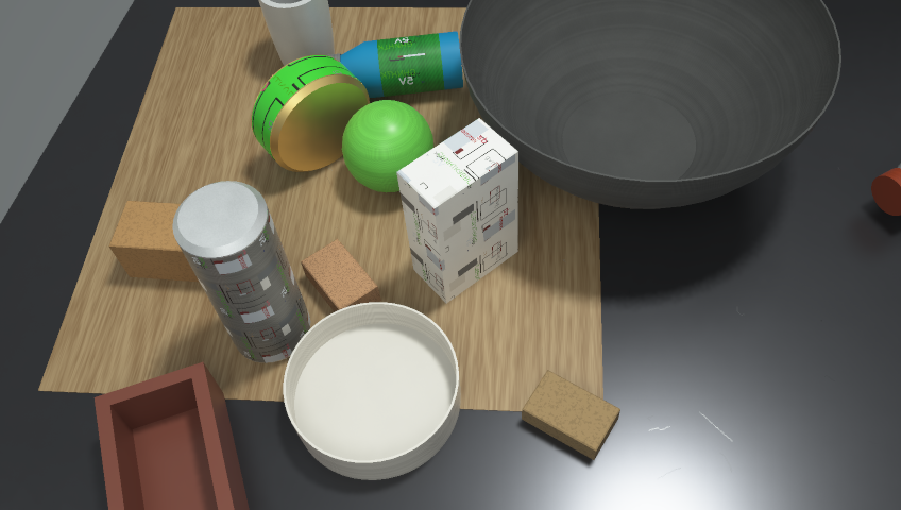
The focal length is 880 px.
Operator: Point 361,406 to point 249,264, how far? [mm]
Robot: 127
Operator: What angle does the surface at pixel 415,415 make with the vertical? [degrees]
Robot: 90
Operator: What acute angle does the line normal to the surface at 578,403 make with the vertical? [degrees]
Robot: 0
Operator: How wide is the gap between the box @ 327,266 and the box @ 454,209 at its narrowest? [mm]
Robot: 32
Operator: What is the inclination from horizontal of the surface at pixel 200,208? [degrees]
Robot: 0
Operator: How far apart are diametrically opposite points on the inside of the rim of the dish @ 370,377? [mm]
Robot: 106
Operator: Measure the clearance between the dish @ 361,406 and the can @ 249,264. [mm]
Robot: 9
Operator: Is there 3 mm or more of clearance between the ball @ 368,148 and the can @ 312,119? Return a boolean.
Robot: True
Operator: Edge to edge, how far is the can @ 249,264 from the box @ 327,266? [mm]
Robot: 14
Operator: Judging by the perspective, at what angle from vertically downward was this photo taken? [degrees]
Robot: 34
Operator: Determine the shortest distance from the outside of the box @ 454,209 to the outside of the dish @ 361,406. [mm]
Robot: 28
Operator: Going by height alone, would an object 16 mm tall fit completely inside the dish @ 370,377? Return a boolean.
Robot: True
